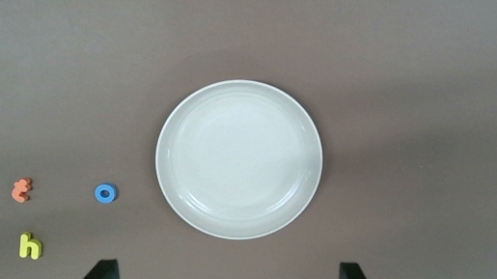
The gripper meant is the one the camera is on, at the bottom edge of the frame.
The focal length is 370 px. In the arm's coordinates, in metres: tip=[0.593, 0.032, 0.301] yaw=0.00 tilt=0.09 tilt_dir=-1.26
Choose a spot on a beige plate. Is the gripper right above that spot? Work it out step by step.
Beige plate: at (238, 158)
Spot straight below the gripper: (239, 135)
Error right in the image ≈ -0.001 m
Error up in the image ≈ -0.030 m
Image right, in the arm's axes = (cos(yaw), sin(yaw)) = (cos(0.00), sin(0.00)) = (1.000, 0.000)
Image up, in the arm's axes = (-sin(yaw), cos(yaw)) = (0.000, 1.000)
Move = error right × image right + error up × image up = -0.001 × (1.000, 0.000) + (-0.030) × (0.000, 1.000) = (-0.001, -0.030) m
Goal = tip + move = (0.593, 0.032) + (-0.001, -0.030) = (0.592, 0.002) m
Distance to move = √((-0.001)² + (-0.030)²) = 0.030 m
Lined up (within 0.02 m)? 0.030 ≥ 0.02, so no
